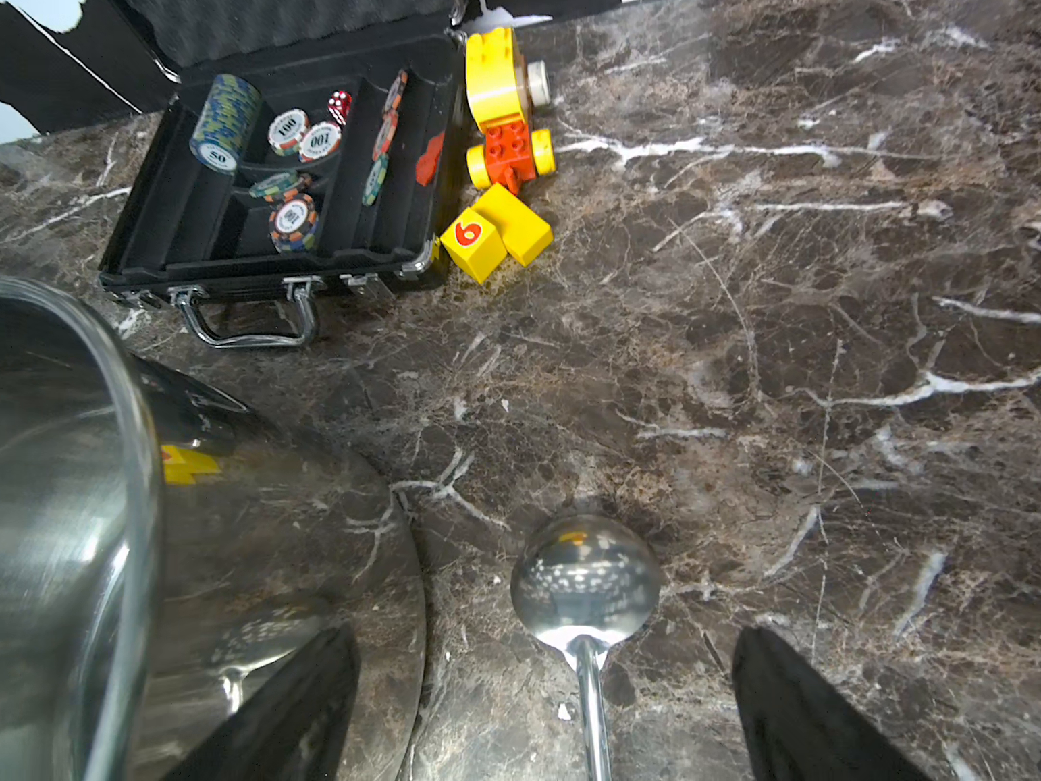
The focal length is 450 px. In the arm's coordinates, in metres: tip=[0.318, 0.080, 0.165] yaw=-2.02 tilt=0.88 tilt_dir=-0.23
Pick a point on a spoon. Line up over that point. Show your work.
Spoon: pixel (587, 580)
Spot straight below the gripper: (607, 614)
Offset right in the image ~ -0.008 m
Offset up in the image ~ 0.013 m
Image right, in the arm's axes = (cos(yaw), sin(yaw)) = (cos(-2.02), sin(-2.02)) = (-0.434, -0.901)
Image up, in the arm's axes = (-sin(yaw), cos(yaw)) = (0.901, -0.434)
Move = offset right * image right + offset up * image up = -0.008 * (-0.434, -0.901) + 0.013 * (0.901, -0.434) = (0.015, 0.002) m
Target = tip + move = (0.318, 0.080) + (0.015, 0.002) = (0.333, 0.082) m
Length of the move = sqrt(0.015**2 + 0.002**2) = 0.015 m
Lined up before the move (within 0.02 m)? 0.015 < 0.02, so yes
